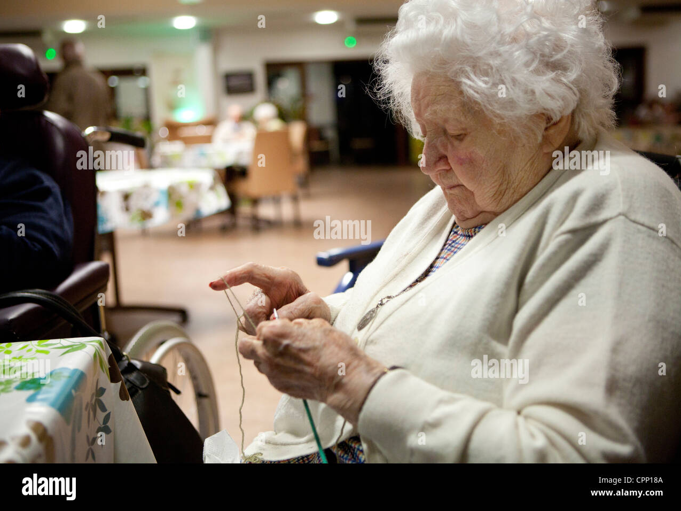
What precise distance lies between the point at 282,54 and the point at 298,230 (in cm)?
737

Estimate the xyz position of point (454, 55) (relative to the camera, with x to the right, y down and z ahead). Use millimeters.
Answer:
(176, -309, 919)

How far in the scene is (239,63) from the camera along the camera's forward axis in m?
12.4

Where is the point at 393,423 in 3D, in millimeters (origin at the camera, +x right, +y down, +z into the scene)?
(69, 219, 778)

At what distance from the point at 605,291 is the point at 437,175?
364mm

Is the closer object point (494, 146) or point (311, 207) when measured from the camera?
point (494, 146)

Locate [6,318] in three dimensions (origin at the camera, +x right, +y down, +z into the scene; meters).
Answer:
(-0.63, 0.12, 1.13)

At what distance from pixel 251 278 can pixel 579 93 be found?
670 millimetres

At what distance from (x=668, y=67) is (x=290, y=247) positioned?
11955 millimetres

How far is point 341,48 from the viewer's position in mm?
12766

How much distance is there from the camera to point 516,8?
933 millimetres

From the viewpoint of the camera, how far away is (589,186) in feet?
2.79

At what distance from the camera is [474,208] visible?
1040 millimetres

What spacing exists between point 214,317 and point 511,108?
3034 millimetres

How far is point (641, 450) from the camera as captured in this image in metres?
0.73

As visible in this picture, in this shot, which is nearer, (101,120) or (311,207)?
(101,120)

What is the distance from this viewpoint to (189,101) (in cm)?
1219

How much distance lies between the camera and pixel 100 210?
3193 millimetres

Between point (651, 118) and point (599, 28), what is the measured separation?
8846mm

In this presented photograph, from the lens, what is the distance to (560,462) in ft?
2.39
